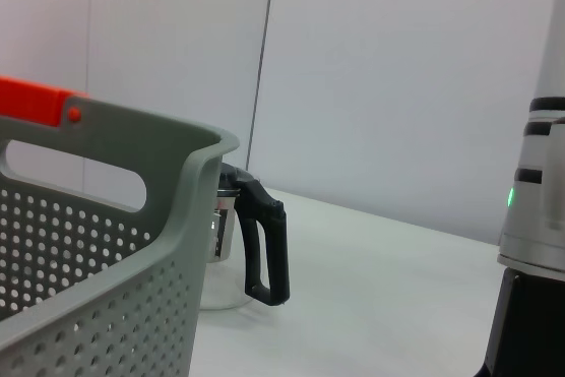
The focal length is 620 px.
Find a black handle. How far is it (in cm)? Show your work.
Position in the image: (255, 206)
Opposite edges: (256, 180), (271, 305)
Apparent size = sqrt((271 - 256)^2 + (305 - 180)^2) = 126 px
Physical size: about 10.9 cm
Depth = focal length * physical size / apparent size = 620 * 10.9 / 126 = 53.6 cm
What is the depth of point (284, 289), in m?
0.528
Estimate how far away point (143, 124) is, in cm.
36.2
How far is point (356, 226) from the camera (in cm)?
84.7
